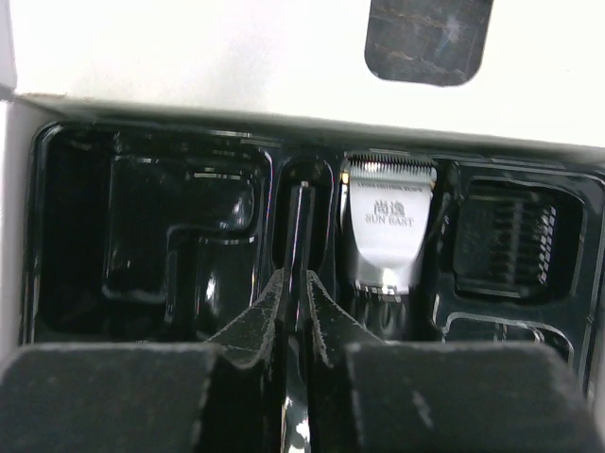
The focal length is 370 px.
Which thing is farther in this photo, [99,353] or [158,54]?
[158,54]

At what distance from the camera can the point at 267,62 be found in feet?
0.472

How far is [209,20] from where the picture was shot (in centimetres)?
14.1

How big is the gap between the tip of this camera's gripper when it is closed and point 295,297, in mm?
16

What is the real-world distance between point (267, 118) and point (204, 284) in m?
0.098

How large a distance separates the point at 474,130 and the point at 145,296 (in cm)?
18.3

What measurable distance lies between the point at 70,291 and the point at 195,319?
0.063 metres

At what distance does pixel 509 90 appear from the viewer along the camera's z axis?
14.2 centimetres

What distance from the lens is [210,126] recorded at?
161mm

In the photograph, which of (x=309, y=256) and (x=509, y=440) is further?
(x=309, y=256)

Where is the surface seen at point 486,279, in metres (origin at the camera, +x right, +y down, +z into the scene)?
(0.082, 0.023, 0.163)

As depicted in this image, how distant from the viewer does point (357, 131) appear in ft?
0.513

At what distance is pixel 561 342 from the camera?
0.527 feet

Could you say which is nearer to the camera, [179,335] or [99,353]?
[99,353]

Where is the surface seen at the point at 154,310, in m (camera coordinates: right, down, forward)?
(-0.079, 0.045, 0.198)

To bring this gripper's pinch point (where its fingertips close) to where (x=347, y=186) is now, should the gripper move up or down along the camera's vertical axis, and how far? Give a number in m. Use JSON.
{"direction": "up", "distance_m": 0.039}

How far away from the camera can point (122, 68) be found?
0.147 m

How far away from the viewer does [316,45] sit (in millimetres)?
141

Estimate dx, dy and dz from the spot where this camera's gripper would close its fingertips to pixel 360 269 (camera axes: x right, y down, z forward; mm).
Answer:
(29, -2, 17)

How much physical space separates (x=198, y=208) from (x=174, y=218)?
15mm

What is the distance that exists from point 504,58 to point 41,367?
16.5 centimetres

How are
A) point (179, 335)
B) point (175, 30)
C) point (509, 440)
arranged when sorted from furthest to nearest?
point (179, 335), point (175, 30), point (509, 440)

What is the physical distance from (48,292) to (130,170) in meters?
0.074

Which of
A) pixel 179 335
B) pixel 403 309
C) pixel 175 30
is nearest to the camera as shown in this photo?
pixel 175 30

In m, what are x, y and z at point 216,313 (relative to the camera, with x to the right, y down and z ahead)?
(-0.045, 0.047, 0.200)

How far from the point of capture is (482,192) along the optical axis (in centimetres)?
16.1

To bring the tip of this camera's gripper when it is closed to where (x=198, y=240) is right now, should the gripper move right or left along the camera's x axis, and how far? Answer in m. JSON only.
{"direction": "left", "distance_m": 0.054}
